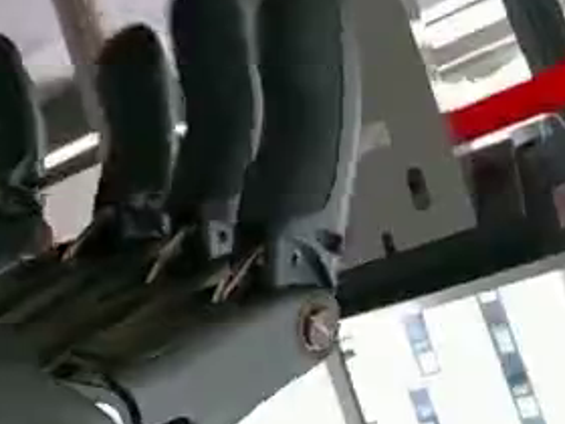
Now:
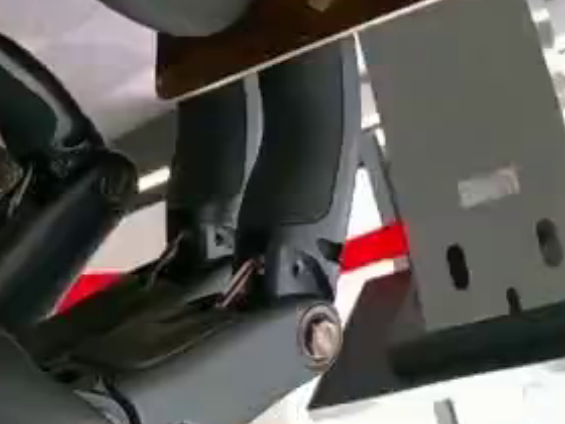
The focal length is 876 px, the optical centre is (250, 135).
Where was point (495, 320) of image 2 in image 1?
[372, 263]
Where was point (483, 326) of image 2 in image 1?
[362, 270]
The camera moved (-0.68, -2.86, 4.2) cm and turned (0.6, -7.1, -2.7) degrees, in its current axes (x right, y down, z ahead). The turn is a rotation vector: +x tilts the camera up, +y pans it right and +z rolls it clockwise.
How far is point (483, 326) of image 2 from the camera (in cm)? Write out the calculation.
Match in image 1: (362, 270)
Lens distortion: small
Without the rotation = (362, 270) rotated by (-0.6, 7.1, 2.7) degrees = (468, 291)
Shift in y = 291 - 326 = -35 px
Pixels from centre = 291 - 135 = 156 px
Depth = (focal length * move down - pixels from centre * move ahead) / shift = (876 * (-2.86) - 156 * 4.2) / (-35) = (-2505.36 - 655.2) / (-35) = -3160.56 / (-35) = 90.3 cm
